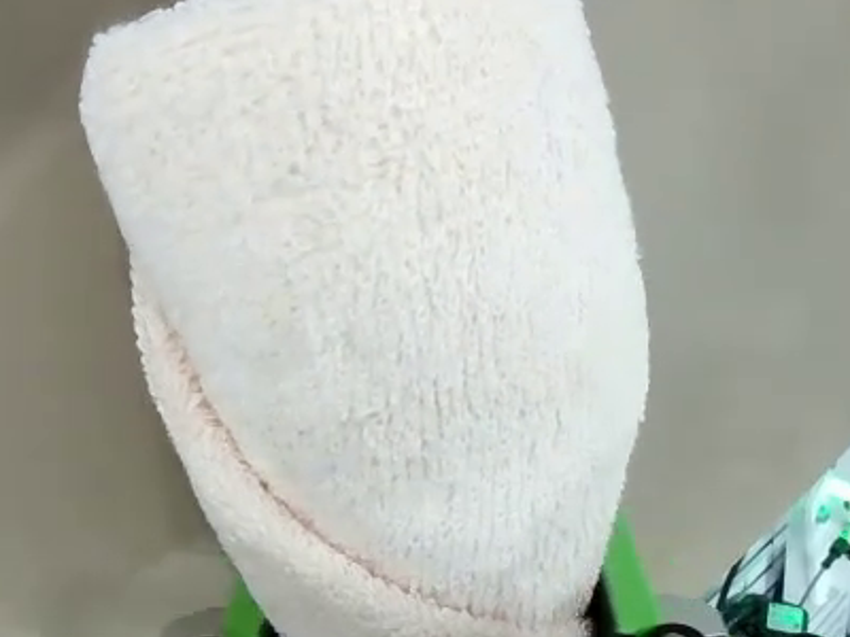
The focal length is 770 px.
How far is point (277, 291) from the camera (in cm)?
9.0
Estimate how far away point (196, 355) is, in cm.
9.9
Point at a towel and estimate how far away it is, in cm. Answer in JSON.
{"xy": [353, 147], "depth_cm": 8.3}
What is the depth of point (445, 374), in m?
0.094
